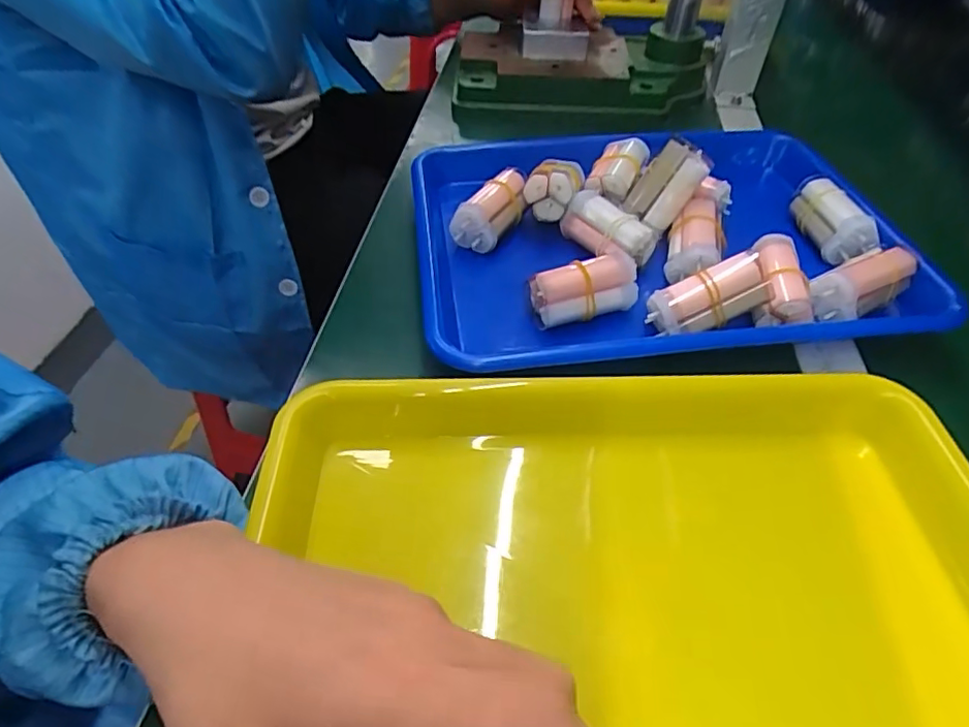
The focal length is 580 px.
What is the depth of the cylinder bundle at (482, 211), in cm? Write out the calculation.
Endpoints: (521, 174), (459, 247)
Physical size ≈ 6.9 cm
Apparent size = √((521 - 459)² + (247 - 174)²) = 96 px
Distance from the camera = focal length × physical size / apparent size = 580 × 6.9 / 96 = 41.7 cm
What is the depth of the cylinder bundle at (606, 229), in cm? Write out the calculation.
Endpoints: (568, 206), (650, 256)
Physical size ≈ 6.7 cm
Apparent size = √((650 - 568)² + (256 - 206)²) = 96 px
Distance from the camera = focal length × physical size / apparent size = 580 × 6.7 / 96 = 40.5 cm
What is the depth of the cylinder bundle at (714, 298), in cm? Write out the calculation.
Endpoints: (644, 322), (760, 270)
Physical size ≈ 7.5 cm
Apparent size = √((760 - 644)² + (322 - 270)²) = 127 px
Distance from the camera = focal length × physical size / apparent size = 580 × 7.5 / 127 = 34.3 cm
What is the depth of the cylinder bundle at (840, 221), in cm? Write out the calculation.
Endpoints: (806, 181), (864, 254)
Physical size ≈ 6.6 cm
Apparent size = √((864 - 806)² + (254 - 181)²) = 93 px
Distance from the camera = focal length × physical size / apparent size = 580 × 6.6 / 93 = 41.2 cm
